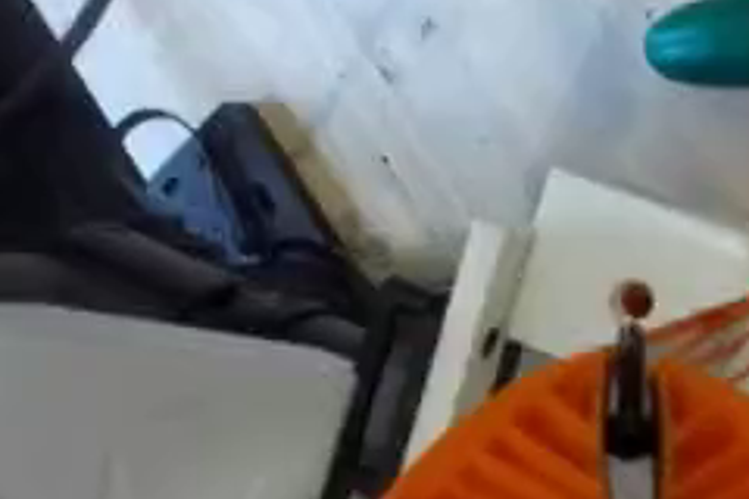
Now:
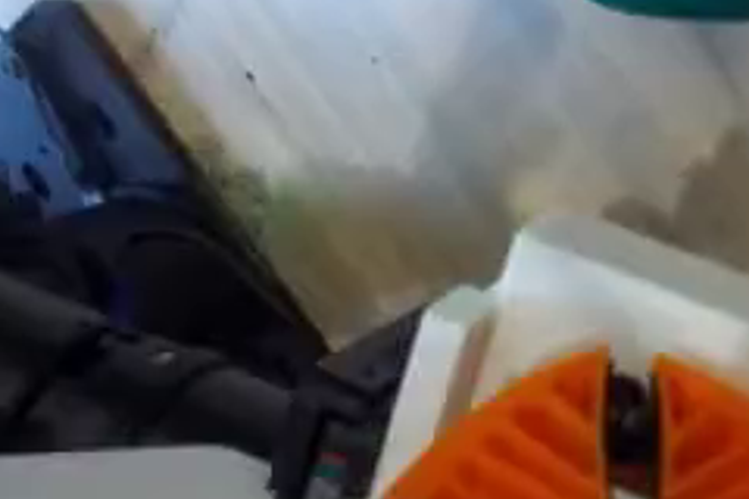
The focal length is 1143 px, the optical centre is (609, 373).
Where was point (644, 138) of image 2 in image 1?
[710, 196]
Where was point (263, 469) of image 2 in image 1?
[347, 365]
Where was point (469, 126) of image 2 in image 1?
hidden
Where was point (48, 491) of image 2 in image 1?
[188, 352]
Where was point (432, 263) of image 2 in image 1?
hidden
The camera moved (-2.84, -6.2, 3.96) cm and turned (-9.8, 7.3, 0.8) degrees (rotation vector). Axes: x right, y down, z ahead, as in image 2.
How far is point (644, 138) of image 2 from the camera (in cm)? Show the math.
Same point in image 1: (710, 196)
Lens distortion: small
With the camera's turn undone = (710, 196) rotated by (9.8, -7.3, -0.8) degrees = (561, -12)
Parallax in y = -12 - 138 = -150 px
Pixels from centre = -12 - 373 = -385 px
Depth = (focal length * move down - pixels from centre * move ahead) / parallax = (1143 * (-6.2) - (-385) * 3.96) / (-150) = (-7086.6 - (-1524.6)) / (-150) = -5562 / (-150) = 37.1 cm
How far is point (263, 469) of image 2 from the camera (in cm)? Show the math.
Same point in image 1: (347, 365)
Lens distortion: small
With the camera's turn undone = (347, 365) rotated by (9.8, -7.3, -0.8) degrees = (181, 168)
Parallax in y = 168 - 469 = -301 px
Pixels from centre = 168 - 373 = -205 px
Depth = (focal length * move down - pixels from centre * move ahead) / parallax = (1143 * (-6.2) - (-205) * 3.96) / (-301) = (-7086.6 - (-811.8)) / (-301) = -6274.8 / (-301) = 20.8 cm
